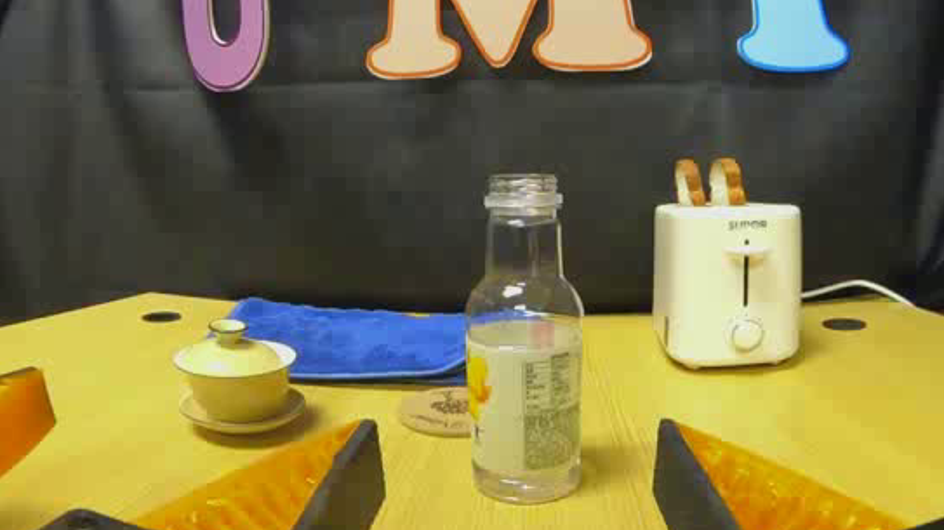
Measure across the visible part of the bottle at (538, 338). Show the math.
True size ≈ 5.3 cm
Opposite edges: (466, 338), (579, 338)
Apparent size = 579 - 466 = 113 px
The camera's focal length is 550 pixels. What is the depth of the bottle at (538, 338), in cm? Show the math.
Distance from the camera = focal length × true size / apparent size = 550 × 5.3 / 113 = 25.8 cm
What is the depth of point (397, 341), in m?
0.478
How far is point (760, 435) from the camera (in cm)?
31.0
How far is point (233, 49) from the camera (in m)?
0.654
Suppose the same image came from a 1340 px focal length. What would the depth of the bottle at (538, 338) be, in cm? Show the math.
Distance from the camera = focal length × true size / apparent size = 1340 × 5.3 / 113 = 62.8 cm
